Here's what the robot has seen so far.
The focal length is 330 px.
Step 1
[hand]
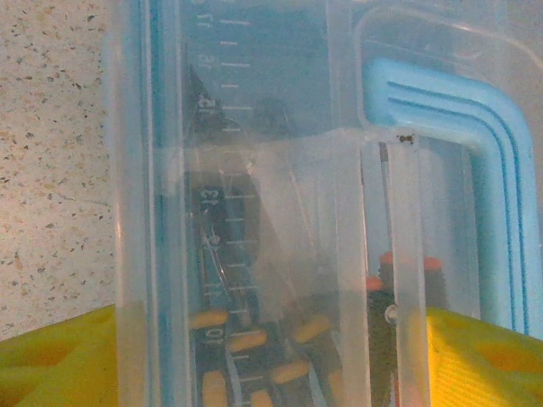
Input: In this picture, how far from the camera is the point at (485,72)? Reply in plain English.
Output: The point at (485,72) sits 25.0 centimetres from the camera.
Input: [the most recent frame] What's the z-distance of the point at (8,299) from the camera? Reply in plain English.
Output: The point at (8,299) sits 16.7 centimetres from the camera.
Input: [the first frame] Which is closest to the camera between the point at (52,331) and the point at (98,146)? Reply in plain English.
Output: Comparing the point at (52,331) and the point at (98,146), the smaller distance from the camera belongs to the point at (52,331).
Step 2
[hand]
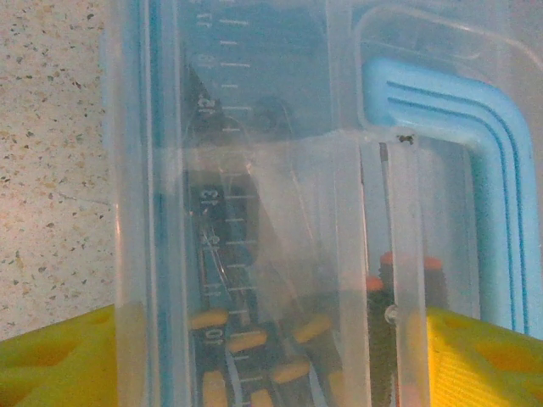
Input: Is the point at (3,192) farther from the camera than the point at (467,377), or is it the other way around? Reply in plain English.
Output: Between the point at (3,192) and the point at (467,377), the more distant from the lens is the point at (3,192).
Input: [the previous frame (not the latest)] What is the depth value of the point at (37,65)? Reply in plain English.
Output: The estimated depth of the point at (37,65) from the camera is 17.5 centimetres.
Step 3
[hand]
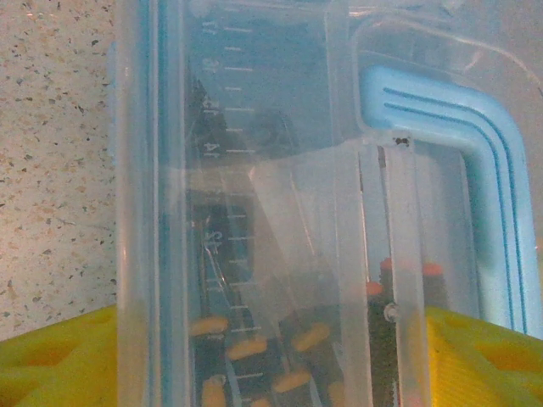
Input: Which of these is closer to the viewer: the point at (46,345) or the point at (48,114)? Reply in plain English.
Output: Of the point at (48,114) and the point at (46,345), the one nearer the lens is the point at (46,345).
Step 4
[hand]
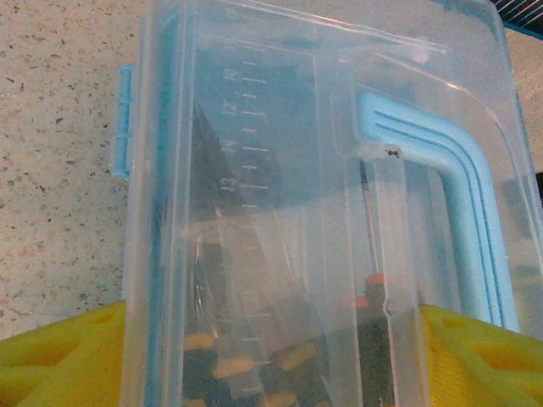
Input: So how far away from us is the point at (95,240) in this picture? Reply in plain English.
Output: The camera is separated from the point at (95,240) by 17.4 centimetres.
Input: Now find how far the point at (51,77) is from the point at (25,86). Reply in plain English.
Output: In the real scene, the point at (25,86) and the point at (51,77) are separated by 1.4 centimetres, point to point.
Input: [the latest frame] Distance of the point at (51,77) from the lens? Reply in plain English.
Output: Looking through the camera, the point at (51,77) is about 18.1 centimetres away.
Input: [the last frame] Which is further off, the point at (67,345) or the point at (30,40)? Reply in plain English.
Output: Measured from the camera, the farther of the point at (67,345) and the point at (30,40) is the point at (30,40).
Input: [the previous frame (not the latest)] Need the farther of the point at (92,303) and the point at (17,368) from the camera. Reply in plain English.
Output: When the point at (92,303) and the point at (17,368) are compared by camera distance, the farther is the point at (92,303).
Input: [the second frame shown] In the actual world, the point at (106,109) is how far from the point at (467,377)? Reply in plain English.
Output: The distance of the point at (106,109) from the point at (467,377) is about 19.6 centimetres.
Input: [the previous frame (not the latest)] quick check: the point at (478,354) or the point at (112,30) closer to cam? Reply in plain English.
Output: Between the point at (478,354) and the point at (112,30), the one more in the foreground is the point at (478,354).
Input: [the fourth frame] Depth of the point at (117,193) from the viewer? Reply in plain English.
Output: The point at (117,193) is at a depth of 18.3 centimetres.
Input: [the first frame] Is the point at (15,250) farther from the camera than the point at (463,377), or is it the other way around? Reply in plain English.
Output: Between the point at (15,250) and the point at (463,377), the more distant from the lens is the point at (15,250).
